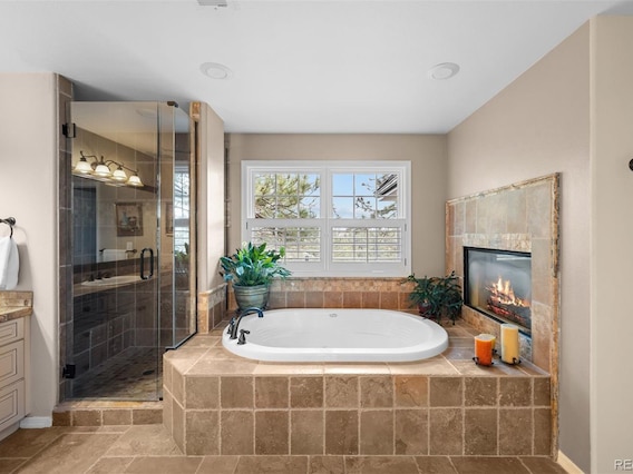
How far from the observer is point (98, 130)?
229 cm

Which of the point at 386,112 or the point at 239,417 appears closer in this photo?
the point at 239,417

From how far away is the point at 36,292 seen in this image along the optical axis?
2.00 m

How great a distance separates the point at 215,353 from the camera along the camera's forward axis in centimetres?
197

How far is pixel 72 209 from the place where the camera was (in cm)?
213

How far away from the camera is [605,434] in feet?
4.31

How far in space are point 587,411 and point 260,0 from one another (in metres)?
2.37

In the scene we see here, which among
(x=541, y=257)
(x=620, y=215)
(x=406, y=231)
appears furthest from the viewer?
(x=406, y=231)

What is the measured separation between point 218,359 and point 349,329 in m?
1.22

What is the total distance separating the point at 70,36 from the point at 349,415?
244cm

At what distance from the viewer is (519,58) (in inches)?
64.1

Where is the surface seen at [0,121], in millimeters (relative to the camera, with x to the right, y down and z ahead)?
(-1987, -728, 1987)

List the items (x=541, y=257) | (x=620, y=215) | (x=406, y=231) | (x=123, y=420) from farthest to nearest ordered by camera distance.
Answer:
1. (x=406, y=231)
2. (x=123, y=420)
3. (x=541, y=257)
4. (x=620, y=215)

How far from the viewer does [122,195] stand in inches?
104

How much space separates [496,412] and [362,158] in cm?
227

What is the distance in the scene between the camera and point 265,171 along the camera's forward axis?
10.0 ft

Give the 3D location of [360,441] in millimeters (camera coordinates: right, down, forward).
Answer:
(243, 1106, 1609)

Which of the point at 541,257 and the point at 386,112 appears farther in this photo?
the point at 386,112

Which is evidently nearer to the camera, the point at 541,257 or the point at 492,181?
the point at 541,257

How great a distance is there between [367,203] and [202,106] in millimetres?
1690

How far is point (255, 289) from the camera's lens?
2.64 meters

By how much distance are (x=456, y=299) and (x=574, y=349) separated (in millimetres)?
1136

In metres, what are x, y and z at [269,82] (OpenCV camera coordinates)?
(-0.30, -1.00, 1.96)
